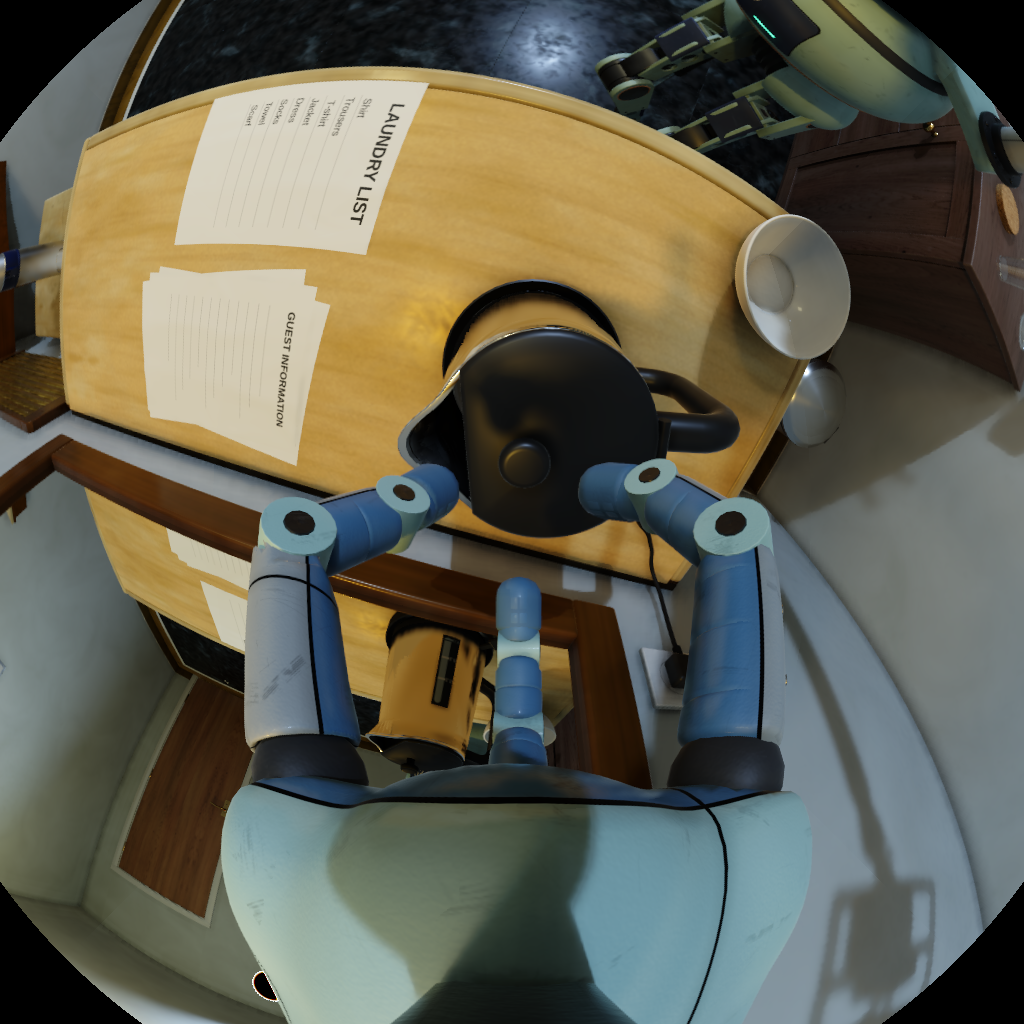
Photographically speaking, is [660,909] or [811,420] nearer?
[660,909]

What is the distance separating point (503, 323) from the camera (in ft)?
0.631

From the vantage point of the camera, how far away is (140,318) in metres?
0.302

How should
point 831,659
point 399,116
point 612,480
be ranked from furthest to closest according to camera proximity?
point 831,659 → point 399,116 → point 612,480

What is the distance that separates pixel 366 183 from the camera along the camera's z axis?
0.856 feet

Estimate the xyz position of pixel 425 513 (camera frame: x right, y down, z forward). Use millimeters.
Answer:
(-24, 0, 103)

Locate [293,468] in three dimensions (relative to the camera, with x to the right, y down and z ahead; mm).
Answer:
(-285, -57, 439)

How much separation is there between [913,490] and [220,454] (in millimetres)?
1455

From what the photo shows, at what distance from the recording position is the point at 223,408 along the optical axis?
1.273 feet

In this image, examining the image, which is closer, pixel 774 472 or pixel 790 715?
pixel 790 715

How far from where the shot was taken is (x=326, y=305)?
332 mm

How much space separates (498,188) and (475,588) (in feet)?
1.343

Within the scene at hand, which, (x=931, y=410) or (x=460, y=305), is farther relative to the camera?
(x=931, y=410)

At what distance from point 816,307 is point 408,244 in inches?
17.45

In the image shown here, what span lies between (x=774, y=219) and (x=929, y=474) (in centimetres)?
89.1

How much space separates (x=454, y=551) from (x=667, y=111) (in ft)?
4.445

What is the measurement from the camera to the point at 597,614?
416mm

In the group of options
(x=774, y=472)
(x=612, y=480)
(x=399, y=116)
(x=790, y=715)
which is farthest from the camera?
(x=774, y=472)

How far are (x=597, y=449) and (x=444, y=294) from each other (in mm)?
262

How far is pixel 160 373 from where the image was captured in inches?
13.79

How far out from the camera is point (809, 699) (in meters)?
0.419

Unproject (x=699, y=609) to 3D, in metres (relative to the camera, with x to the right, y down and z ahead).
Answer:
(0.035, 0.018, 0.064)

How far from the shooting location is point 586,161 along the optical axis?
0.828ft
